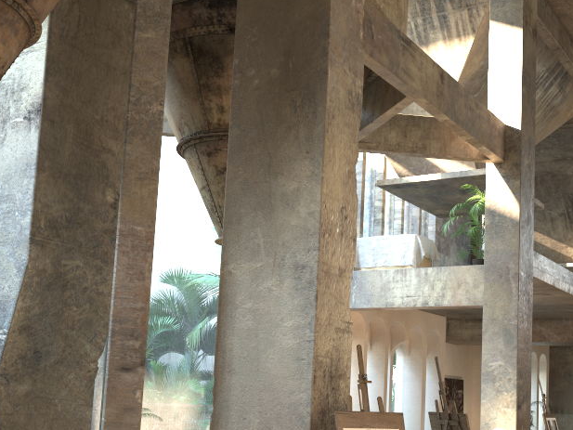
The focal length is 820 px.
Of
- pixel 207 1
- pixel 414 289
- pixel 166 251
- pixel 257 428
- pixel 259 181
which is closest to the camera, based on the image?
pixel 257 428

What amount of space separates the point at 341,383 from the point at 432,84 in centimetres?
554

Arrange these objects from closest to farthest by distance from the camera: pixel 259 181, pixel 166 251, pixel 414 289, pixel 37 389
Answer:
1. pixel 259 181
2. pixel 37 389
3. pixel 414 289
4. pixel 166 251

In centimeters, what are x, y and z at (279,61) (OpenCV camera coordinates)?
(-6, -140, 776)

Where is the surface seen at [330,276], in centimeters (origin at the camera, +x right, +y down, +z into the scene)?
(38, 54, 716)

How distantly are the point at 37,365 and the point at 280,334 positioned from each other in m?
3.49

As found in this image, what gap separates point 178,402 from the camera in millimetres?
50378

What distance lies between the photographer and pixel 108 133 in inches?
394

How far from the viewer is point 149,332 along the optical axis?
51.8 metres

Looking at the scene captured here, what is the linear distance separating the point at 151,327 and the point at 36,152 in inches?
1790

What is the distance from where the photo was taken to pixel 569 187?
25.0 meters

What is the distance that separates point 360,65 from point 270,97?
930mm

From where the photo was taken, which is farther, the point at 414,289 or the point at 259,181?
the point at 414,289

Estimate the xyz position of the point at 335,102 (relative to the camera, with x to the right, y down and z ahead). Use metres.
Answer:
(0.45, -1.00, 7.47)

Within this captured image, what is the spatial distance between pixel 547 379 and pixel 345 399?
73.1 feet

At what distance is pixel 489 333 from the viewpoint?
1307 centimetres

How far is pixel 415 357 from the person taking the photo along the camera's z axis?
1957cm

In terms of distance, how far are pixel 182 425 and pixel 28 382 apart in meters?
44.3

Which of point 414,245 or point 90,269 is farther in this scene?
point 414,245

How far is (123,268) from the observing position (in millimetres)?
7347

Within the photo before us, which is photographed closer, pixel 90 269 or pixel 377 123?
pixel 90 269

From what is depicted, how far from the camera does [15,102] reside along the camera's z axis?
376 inches

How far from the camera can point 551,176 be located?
25.1 metres
